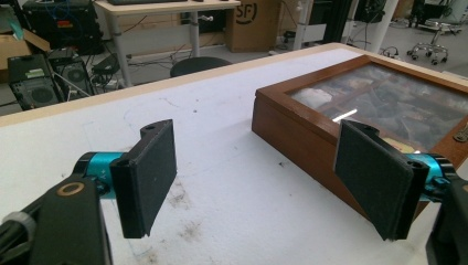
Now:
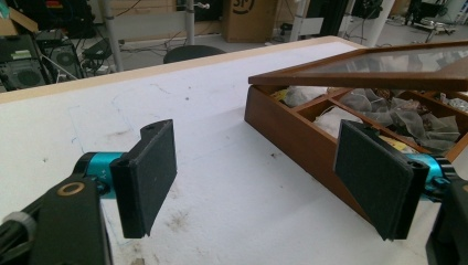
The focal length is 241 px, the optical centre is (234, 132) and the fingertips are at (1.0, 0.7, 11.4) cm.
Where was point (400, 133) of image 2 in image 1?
[406, 137]
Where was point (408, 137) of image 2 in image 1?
[415, 142]
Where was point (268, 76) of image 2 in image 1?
[274, 86]
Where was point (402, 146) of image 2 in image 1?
[409, 150]
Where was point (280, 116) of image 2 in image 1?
[287, 125]
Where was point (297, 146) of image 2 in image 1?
[304, 153]
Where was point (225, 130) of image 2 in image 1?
[233, 141]
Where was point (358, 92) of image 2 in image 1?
[362, 98]
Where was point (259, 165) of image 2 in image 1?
[268, 174]
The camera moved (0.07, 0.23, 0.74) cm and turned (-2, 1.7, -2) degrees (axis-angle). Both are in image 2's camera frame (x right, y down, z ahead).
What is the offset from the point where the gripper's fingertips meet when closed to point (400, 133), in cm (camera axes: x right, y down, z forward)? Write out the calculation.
In image 1: (406, 137)
Lens distortion: small
Corrected for the turn = (406, 137) rotated by (2, -1.7, 2) degrees = (395, 134)
Parallax in x = 395 - 400 = -5 px, too small to triangulate
Depth by eye ≈ 24.9 cm
Right of the camera ≈ 17.4 cm
Down from the camera ≈ 0.1 cm
From the fingertips = (right, down, depth) - fingertips = (17.4, 0.1, 24.9) - (1.0, 0.7, 11.4) = (16.4, -0.6, 13.5) cm
Between the fingers? no
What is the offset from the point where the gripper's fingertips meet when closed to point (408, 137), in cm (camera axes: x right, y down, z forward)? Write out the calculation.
In image 1: (415, 142)
Lens distortion: small
Corrected for the turn = (415, 142) rotated by (2, -1.7, 2) degrees = (404, 140)
Parallax in x = 404 - 408 = -4 px, too small to triangulate
Depth by eye ≈ 23.3 cm
Right of the camera ≈ 17.1 cm
Down from the camera ≈ 0.5 cm
From the fingertips = (right, down, depth) - fingertips = (17.1, 0.5, 23.3) - (1.0, 0.7, 11.4) = (16.1, -0.2, 11.9) cm
Between the fingers? no
